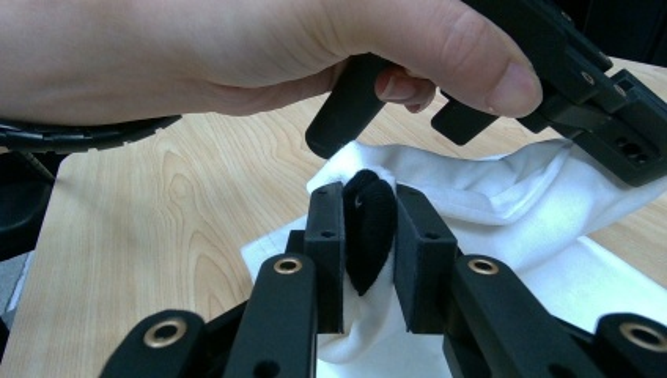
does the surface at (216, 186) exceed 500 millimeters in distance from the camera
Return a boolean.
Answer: false
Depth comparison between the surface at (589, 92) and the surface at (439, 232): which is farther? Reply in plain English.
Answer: That's the surface at (589, 92).
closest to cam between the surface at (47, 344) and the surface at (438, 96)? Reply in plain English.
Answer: The nearer one is the surface at (47, 344).
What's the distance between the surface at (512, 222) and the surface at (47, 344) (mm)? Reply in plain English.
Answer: Just about 271 millimeters.
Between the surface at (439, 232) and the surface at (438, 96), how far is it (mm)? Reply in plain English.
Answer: ~332 millimeters
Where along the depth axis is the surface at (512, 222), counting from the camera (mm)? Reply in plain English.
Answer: Close to 122 millimeters.
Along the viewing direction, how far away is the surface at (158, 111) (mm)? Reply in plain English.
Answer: I'd estimate 121 millimeters.
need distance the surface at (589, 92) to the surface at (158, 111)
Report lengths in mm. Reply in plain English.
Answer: That's roughly 140 millimeters.
